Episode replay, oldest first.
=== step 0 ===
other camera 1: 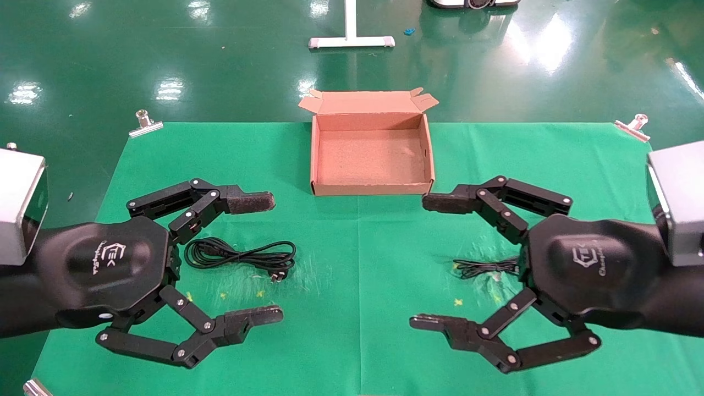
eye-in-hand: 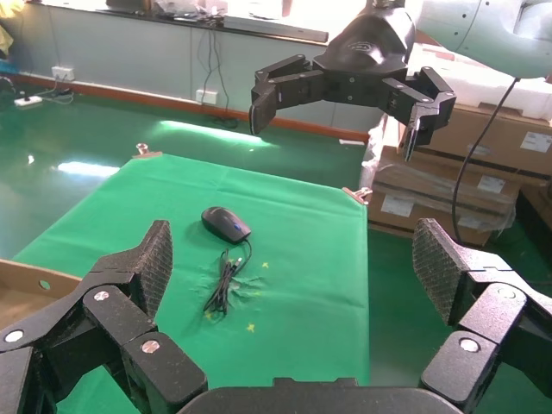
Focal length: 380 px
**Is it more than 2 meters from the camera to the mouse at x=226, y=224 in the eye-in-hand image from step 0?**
No.

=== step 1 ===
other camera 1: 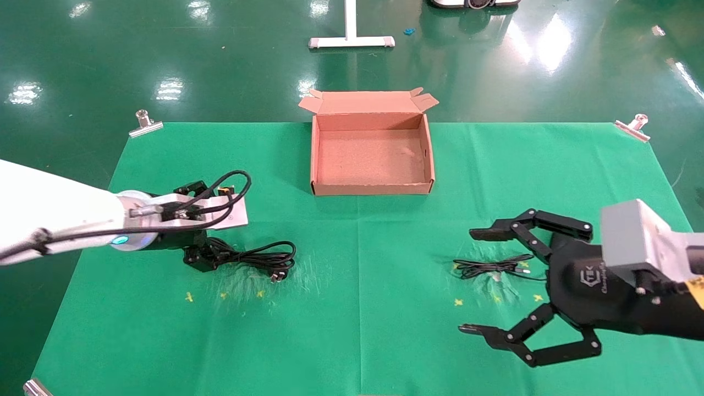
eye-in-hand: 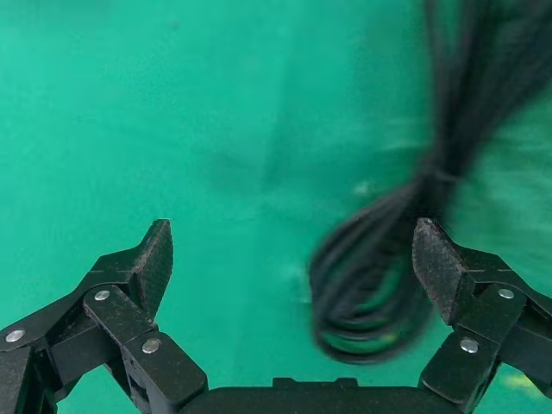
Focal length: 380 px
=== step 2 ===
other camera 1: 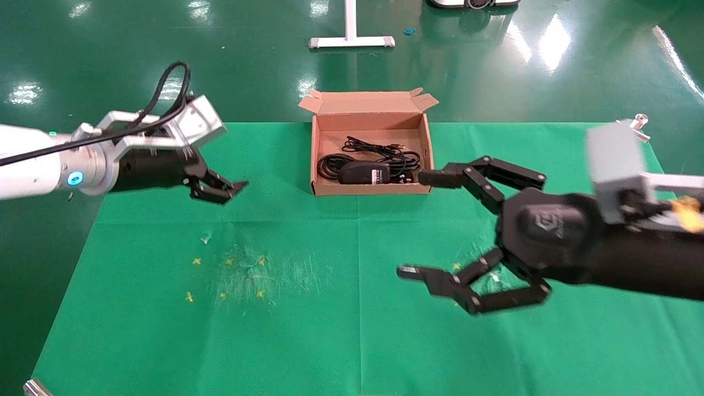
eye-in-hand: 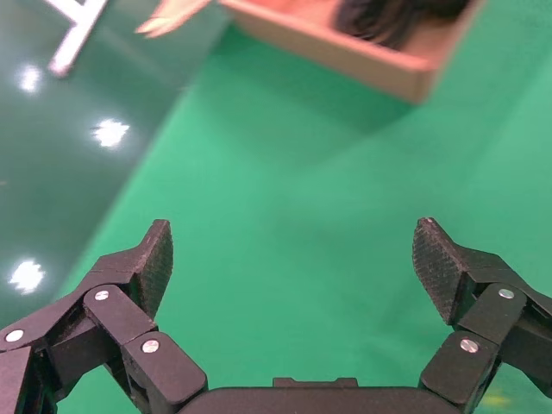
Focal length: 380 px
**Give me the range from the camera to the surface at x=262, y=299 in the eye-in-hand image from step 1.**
Approximately 0.21 meters.

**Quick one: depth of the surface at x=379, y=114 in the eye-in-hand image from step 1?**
0.16 meters from the camera.

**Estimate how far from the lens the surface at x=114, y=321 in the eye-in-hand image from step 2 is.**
It's roughly 0.09 meters from the lens.

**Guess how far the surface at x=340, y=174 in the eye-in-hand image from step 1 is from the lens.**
That's 0.17 meters.

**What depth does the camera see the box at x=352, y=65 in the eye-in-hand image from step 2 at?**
Around 0.29 meters.

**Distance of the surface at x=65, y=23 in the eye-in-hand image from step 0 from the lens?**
About 3.09 meters from the camera.

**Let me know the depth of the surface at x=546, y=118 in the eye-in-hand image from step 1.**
About 0.14 meters.

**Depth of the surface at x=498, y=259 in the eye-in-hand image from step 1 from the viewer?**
Its depth is about 0.12 meters.

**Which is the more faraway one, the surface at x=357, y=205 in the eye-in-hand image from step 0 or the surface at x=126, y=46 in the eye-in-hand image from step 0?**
The surface at x=126, y=46 in the eye-in-hand image from step 0, I'd say.

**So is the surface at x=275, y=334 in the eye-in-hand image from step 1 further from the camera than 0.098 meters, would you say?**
Yes.

